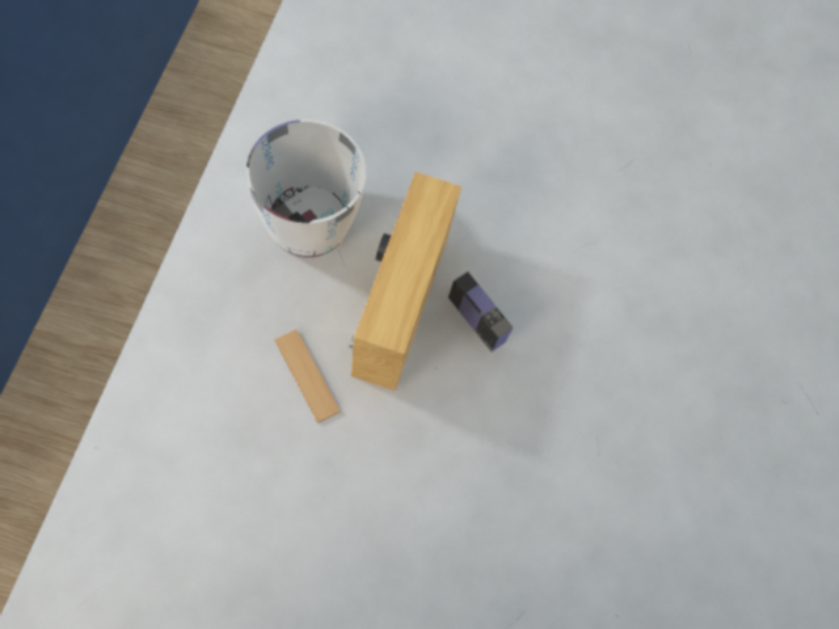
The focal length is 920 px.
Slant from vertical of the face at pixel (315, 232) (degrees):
5
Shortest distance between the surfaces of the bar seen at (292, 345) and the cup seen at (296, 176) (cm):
6
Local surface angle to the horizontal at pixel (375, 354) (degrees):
90
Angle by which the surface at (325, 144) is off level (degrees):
84
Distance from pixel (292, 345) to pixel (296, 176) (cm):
14
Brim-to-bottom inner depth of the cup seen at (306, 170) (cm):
8
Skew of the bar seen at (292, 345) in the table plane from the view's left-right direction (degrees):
61
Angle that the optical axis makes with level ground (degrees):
68
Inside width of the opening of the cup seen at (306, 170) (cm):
8
